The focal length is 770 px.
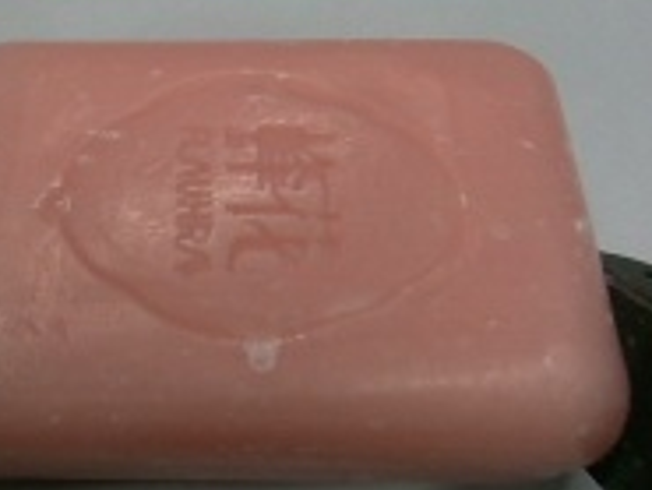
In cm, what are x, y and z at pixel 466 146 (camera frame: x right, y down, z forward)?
(1.4, -1.0, 8.6)

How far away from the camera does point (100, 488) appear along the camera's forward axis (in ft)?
0.309

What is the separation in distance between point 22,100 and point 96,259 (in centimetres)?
2.2

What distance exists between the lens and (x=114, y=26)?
0.129 metres

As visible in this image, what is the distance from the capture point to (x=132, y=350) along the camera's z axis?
69 millimetres

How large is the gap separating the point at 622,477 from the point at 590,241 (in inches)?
0.98

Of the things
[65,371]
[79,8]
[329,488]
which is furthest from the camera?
[79,8]

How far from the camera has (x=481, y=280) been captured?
0.079m

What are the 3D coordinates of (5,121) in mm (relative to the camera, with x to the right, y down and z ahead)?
(-35, -14, 79)

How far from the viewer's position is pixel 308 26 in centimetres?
13.5

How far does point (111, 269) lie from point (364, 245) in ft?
0.082

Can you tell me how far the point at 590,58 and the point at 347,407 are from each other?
93 millimetres

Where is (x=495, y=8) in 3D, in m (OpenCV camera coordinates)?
(0.029, -0.042, 0.143)

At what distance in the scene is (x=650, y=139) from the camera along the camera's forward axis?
135mm

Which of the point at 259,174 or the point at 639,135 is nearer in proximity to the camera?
the point at 259,174

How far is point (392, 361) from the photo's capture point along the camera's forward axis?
73 millimetres

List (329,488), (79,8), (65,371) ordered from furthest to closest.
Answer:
(79,8) > (329,488) > (65,371)

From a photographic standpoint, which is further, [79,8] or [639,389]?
[79,8]

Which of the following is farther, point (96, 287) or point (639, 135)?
point (639, 135)

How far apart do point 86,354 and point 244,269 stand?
0.017 meters

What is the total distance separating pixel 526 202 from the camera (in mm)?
84

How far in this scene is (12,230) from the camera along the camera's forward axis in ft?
0.238

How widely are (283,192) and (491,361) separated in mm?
25
